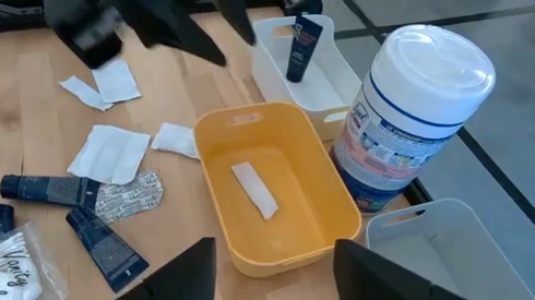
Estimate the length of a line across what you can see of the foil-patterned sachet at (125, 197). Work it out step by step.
Physical span ≈ 8.5 cm
Edge pixels: (95, 207), (163, 186)
Apparent span = √((163 - 95)² + (207 - 186)²) = 71 px
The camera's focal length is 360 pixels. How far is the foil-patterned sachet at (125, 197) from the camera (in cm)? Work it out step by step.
Depth = focal length · physical span / apparent span = 360 · 8.5 / 71 = 43.1 cm
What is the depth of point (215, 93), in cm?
55.9
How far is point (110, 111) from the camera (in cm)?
51.3
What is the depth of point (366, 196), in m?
0.429
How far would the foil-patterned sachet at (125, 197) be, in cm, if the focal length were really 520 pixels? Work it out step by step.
Depth = focal length · physical span / apparent span = 520 · 8.5 / 71 = 62.3 cm
